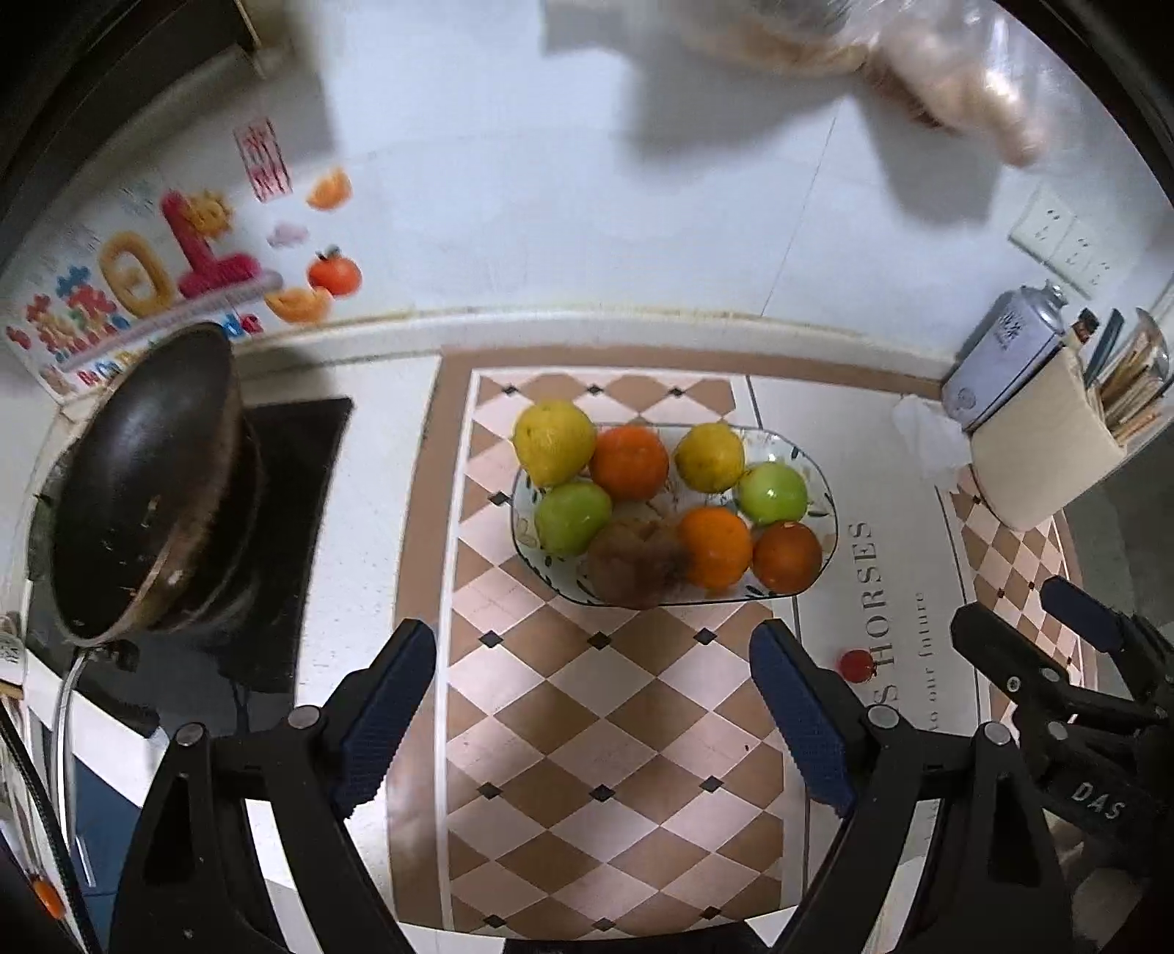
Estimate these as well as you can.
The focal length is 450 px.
Answer: to be horizontally centred in the photo, the patterned oval plate located at x=820, y=506 moves left.
The side of the image the yellow pear must move toward to reach the patterned oval plate located at x=820, y=506 is the right.
To place the patterned oval plate located at x=820, y=506 at the dark brownish apple, the robot would have to move it horizontally to the left in the image.
